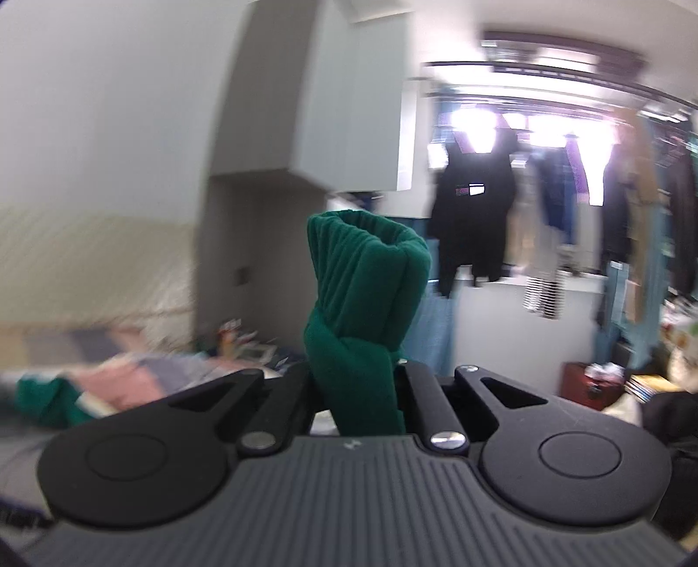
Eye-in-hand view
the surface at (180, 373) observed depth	32 inches.
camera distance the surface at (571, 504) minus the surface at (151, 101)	-39 inches.
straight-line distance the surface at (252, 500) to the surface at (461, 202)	55 inches.
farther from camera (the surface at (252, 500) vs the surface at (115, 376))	The surface at (115, 376).
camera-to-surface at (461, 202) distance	51 inches.
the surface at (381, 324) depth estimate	3 inches.
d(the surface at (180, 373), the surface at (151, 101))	42 inches.
